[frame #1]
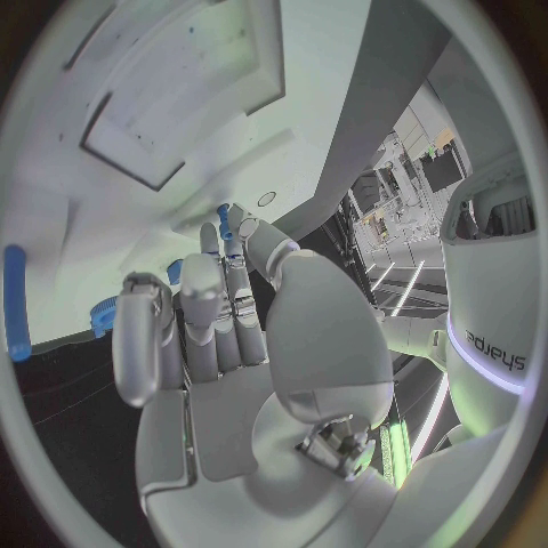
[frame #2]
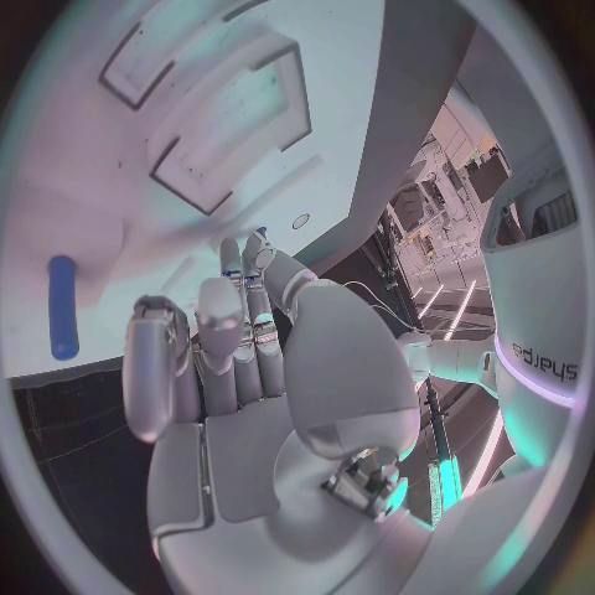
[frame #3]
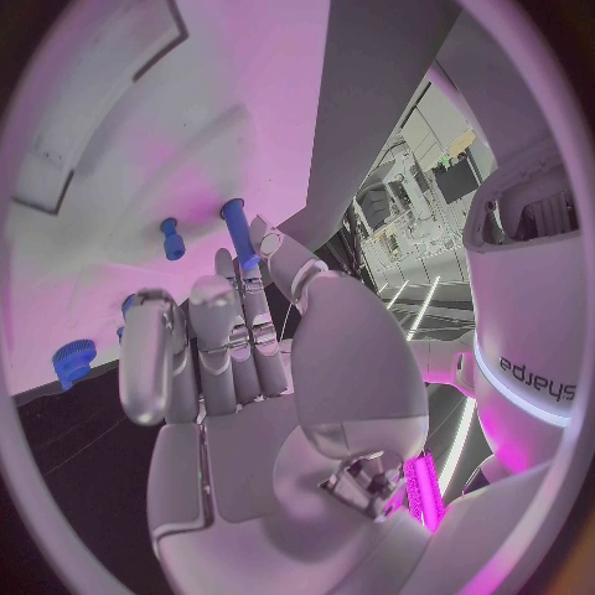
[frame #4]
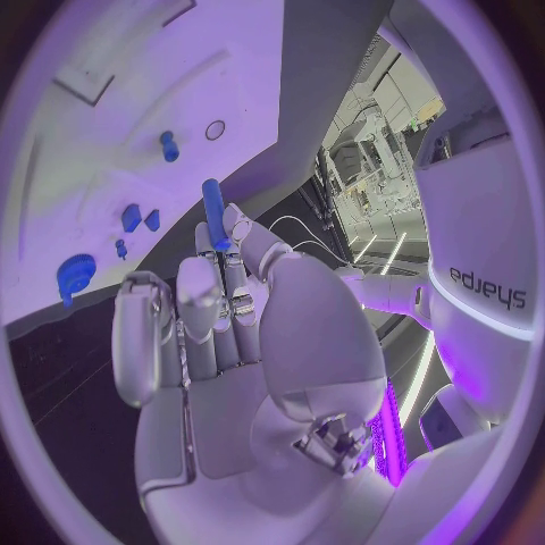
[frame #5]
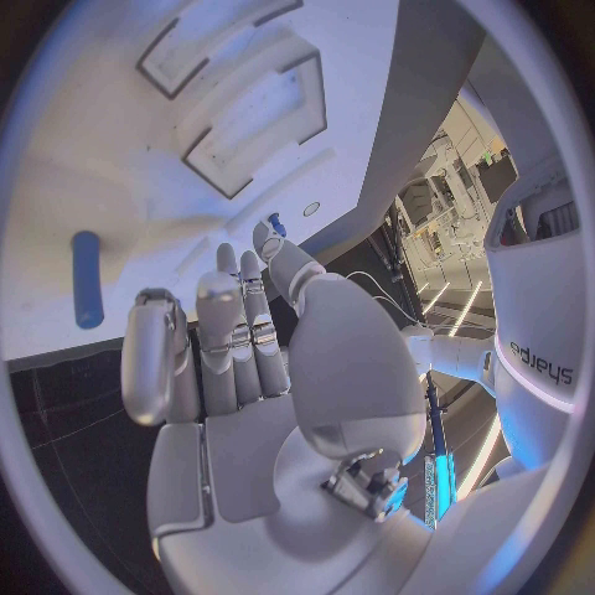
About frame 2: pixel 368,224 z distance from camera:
0.406 m
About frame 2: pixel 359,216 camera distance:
0.310 m
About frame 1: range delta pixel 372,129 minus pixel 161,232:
0.029 m
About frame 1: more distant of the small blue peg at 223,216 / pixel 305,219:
Pixel 305,219
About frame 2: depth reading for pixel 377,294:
0.696 m
